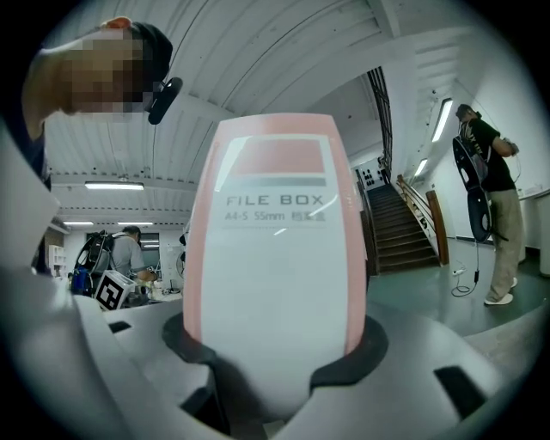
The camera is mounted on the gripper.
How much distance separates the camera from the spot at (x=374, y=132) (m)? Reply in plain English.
The spot at (x=374, y=132) sits about 3.82 meters away.
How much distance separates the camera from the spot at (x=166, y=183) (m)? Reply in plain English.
The spot at (x=166, y=183) sits about 2.11 meters away.
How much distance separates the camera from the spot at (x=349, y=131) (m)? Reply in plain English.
The spot at (x=349, y=131) sits about 4.06 meters away.
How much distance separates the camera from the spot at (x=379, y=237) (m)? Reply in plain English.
The spot at (x=379, y=237) sits about 2.60 meters away.
